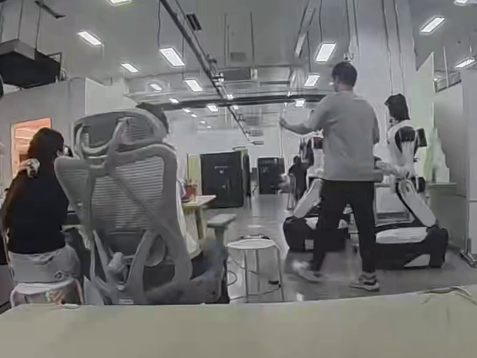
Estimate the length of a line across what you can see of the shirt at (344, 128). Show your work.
Actual size ≈ 70.1 cm
Edges: (344, 91), (344, 180)
Size in the image = 180 - 91 = 89 px
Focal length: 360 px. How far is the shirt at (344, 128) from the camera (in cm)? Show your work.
Distance = focal length × actual size / size in the image = 360 × 70.1 / 89 = 283.6 cm
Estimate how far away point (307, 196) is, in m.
3.928
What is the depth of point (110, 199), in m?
1.206
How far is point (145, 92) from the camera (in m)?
7.503
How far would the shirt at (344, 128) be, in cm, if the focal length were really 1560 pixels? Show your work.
Distance = focal length × actual size / size in the image = 1560 × 70.1 / 89 = 1228.7 cm
